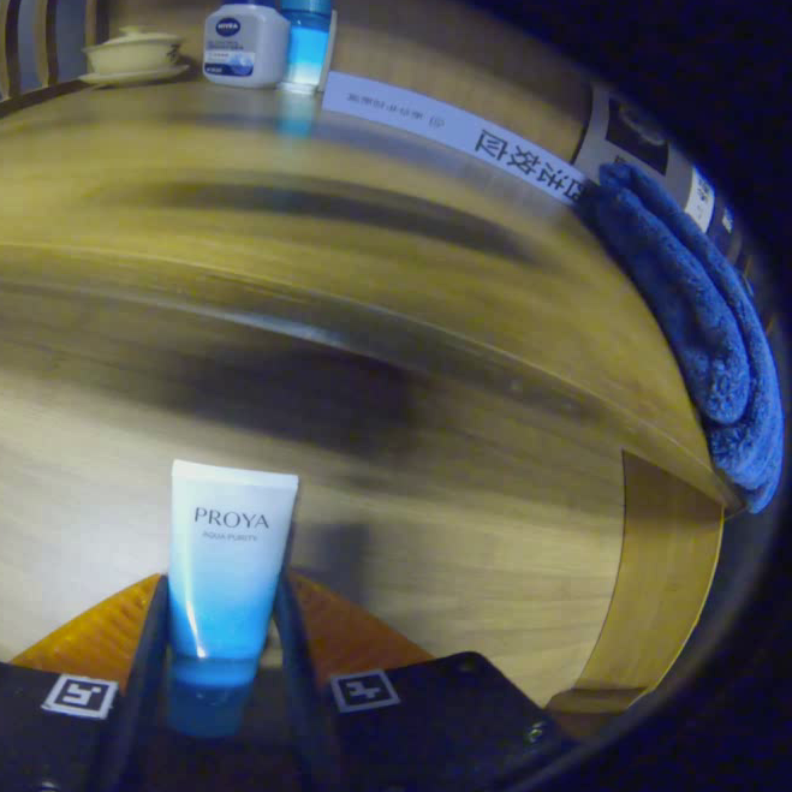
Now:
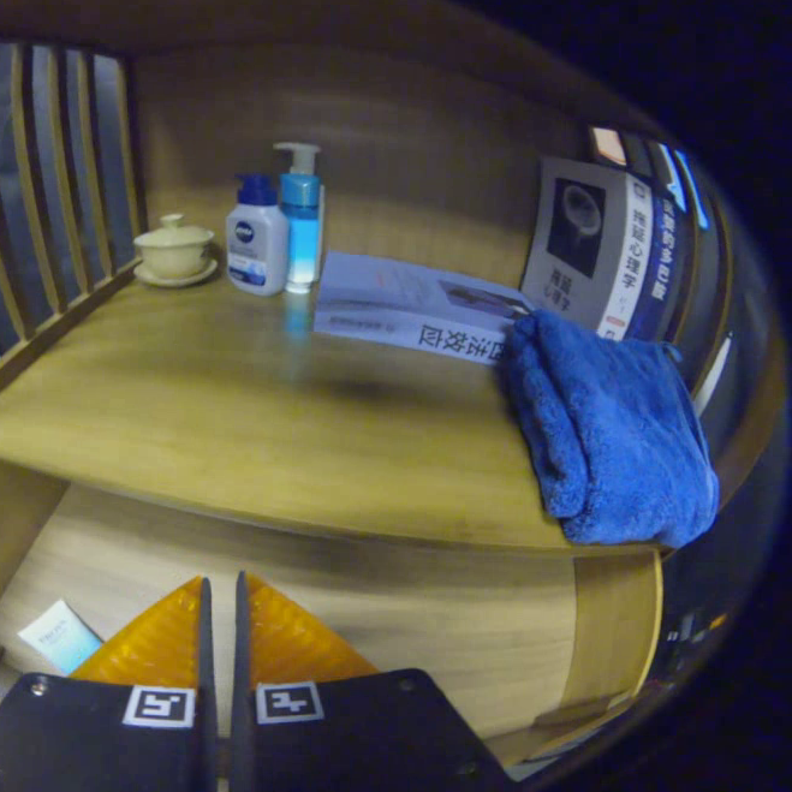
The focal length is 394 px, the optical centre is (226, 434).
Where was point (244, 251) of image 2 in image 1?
[226, 45]
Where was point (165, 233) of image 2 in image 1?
[123, 39]
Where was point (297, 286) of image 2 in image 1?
[297, 87]
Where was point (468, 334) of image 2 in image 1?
[540, 158]
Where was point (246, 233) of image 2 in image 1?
[231, 27]
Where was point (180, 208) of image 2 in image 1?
[149, 24]
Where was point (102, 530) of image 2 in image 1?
out of view
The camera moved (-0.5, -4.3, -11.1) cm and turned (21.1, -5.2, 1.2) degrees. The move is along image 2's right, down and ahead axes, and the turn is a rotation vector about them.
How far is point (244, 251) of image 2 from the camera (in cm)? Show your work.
Same point in image 1: (226, 45)
Lens distortion: too large to triangulate
Depth ≈ 33.1 cm
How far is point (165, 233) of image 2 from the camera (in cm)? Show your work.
Same point in image 1: (123, 39)
Lens distortion: too large to triangulate
Depth ≈ 34.5 cm
